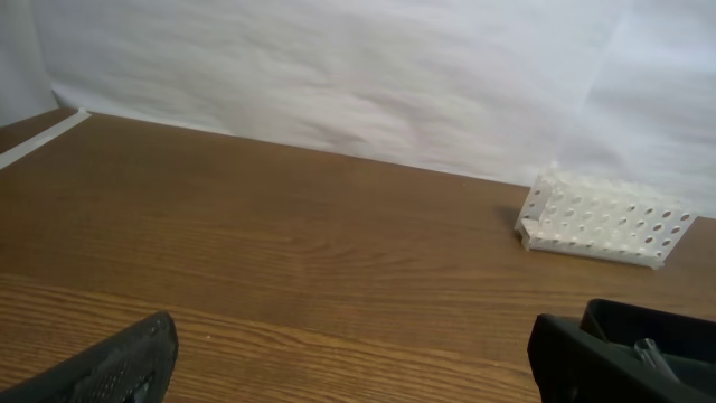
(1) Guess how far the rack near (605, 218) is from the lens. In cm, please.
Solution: Around 44.2 cm
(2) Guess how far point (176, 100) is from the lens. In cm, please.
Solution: Around 62.8 cm
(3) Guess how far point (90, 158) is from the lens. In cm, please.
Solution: Around 50.7 cm
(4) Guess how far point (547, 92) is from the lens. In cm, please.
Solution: Around 55.7 cm
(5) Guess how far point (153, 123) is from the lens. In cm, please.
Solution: Around 64.7 cm
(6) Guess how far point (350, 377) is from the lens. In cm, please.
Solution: Around 27.7 cm
